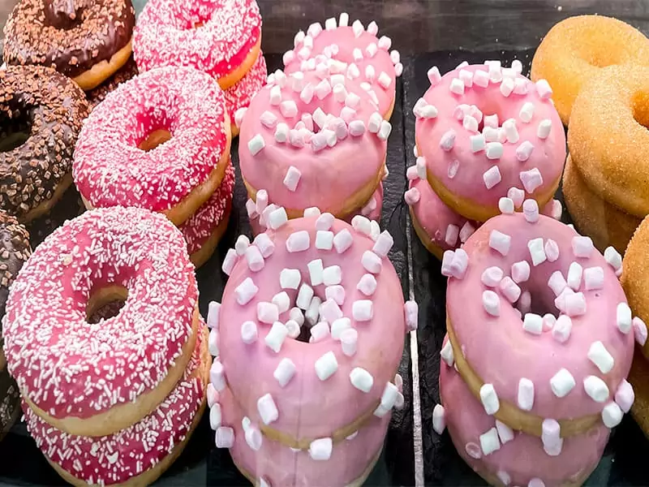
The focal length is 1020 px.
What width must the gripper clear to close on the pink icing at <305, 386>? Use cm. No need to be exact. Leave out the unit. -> 10
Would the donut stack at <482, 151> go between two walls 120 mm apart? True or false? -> true
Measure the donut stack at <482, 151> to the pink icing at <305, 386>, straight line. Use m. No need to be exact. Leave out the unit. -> 0.16
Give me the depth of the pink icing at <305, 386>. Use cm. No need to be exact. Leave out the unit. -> 43
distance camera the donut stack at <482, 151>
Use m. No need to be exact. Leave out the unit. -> 0.51
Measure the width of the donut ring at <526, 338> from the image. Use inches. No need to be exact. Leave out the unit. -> 3
